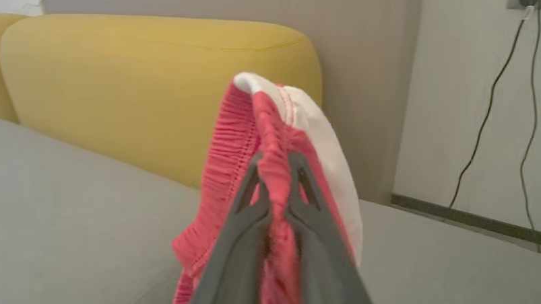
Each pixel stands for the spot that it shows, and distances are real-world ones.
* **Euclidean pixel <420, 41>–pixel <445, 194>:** 52.1 cm
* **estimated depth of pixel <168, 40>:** 75.4 cm
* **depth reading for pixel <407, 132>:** 108.6 cm
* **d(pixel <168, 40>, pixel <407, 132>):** 79.6 cm
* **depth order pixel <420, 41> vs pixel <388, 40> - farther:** pixel <420, 41>
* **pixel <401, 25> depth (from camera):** 73.3 cm
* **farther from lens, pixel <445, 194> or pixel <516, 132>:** pixel <445, 194>
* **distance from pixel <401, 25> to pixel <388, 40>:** 4.3 cm
